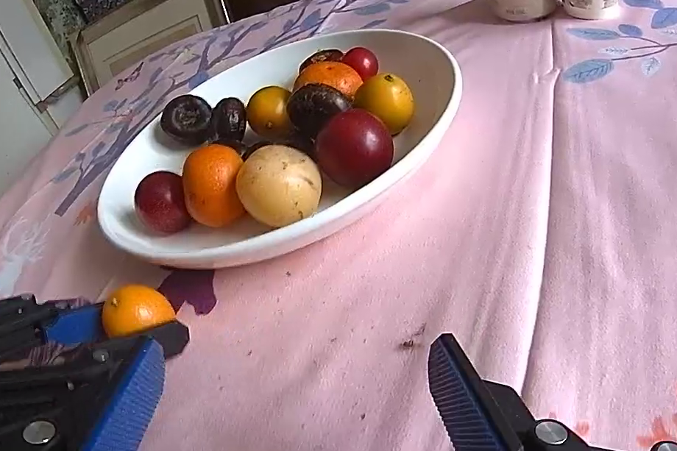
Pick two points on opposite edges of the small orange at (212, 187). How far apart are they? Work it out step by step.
Physical size ≈ 4.6 cm
Edge pixels: (210, 144), (215, 227)
Size in pixels = √((215 − 210)² + (227 − 144)²) = 83 px
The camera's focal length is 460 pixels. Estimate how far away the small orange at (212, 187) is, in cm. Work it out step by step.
Depth = focal length × physical size / size in pixels = 460 × 4.6 / 83 = 25.5 cm
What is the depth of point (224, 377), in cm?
19.5
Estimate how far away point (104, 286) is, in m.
0.285
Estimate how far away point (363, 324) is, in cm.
18.8
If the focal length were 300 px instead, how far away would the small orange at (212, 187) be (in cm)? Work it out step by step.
Depth = focal length × physical size / size in pixels = 300 × 4.6 / 83 = 16.6 cm
